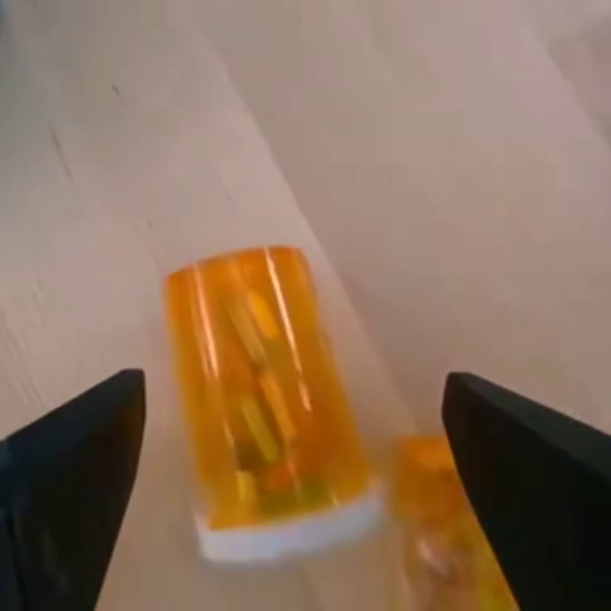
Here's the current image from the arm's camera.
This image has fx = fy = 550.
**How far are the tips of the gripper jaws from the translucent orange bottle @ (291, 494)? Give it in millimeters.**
Around 23 millimeters.

